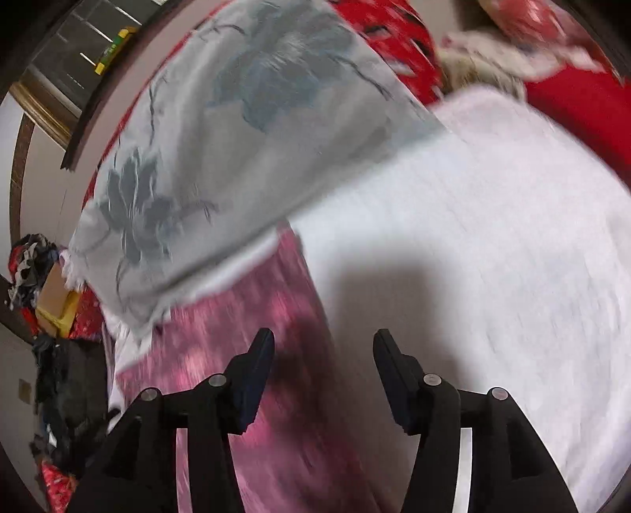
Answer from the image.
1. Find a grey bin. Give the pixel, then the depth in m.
Not found
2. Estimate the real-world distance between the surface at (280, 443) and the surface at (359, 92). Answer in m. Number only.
0.30
